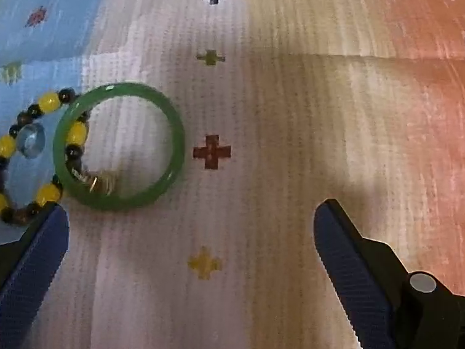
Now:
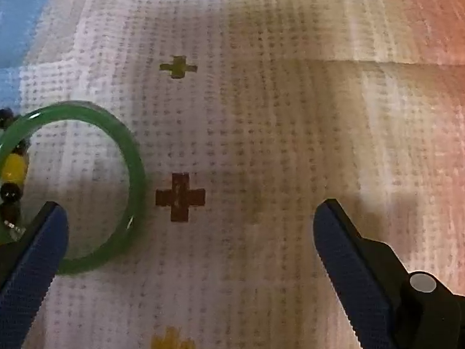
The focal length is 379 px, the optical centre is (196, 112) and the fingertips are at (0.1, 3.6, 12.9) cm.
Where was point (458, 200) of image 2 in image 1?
[426, 159]
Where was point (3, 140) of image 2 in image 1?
[68, 113]
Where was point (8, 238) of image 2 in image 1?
[73, 183]
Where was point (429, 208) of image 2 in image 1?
[401, 162]
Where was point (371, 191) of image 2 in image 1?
[355, 146]
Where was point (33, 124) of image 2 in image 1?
[93, 100]
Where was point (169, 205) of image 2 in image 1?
[204, 158]
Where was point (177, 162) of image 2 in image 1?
[210, 126]
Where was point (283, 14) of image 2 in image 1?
[289, 20]
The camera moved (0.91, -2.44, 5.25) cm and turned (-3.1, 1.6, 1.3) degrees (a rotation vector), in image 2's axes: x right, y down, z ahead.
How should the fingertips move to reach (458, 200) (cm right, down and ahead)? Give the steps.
Same point in image 1: (426, 159)
Lens distortion: too large to triangulate
Depth by eye ≈ 12.8 cm
Right of the camera ≈ 11.0 cm
Down from the camera ≈ 3.7 cm
From the fingertips = (right, down, depth) − fingertips = (11.0, 3.7, 12.8) − (0.1, 3.6, 12.9) = (10.9, 0.1, -0.1) cm
Is that point where the fingertips would close? no
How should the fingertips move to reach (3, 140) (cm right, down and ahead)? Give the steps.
Same point in image 1: (68, 113)
Lens distortion: too large to triangulate
Depth by eye ≈ 16.1 cm
Right of the camera ≈ -9.0 cm
Down from the camera ≈ 1.3 cm
From the fingertips = (right, down, depth) − fingertips = (-9.0, 1.3, 16.1) − (0.1, 3.6, 12.9) = (-9.1, -2.3, 3.2) cm
Is that point where the fingertips would close? no
